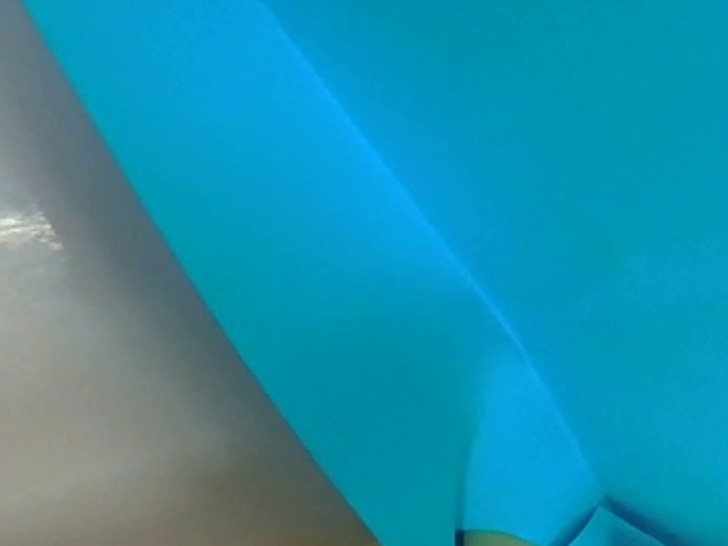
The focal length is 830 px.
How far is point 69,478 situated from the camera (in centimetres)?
7.6

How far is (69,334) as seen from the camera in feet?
0.243

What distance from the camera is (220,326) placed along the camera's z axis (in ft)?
0.251

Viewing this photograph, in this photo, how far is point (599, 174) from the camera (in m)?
0.081

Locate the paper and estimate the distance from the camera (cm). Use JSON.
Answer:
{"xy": [656, 184], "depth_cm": 7.9}

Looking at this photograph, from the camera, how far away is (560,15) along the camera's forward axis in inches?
2.91

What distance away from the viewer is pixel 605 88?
7.6 centimetres

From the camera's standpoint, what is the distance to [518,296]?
93 millimetres

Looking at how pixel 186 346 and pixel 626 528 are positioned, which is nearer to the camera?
pixel 186 346

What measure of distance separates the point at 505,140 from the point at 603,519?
0.186 ft

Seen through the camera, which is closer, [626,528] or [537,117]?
[537,117]

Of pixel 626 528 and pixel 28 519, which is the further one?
pixel 626 528

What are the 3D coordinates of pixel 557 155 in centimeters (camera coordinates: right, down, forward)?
(2.0, -1.2, 8.1)

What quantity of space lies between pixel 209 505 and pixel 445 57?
0.050 m

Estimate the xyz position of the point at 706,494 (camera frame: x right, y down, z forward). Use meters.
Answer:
(0.043, 0.028, 0.100)

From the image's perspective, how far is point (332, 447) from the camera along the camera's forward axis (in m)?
0.081

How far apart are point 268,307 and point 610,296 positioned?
37mm
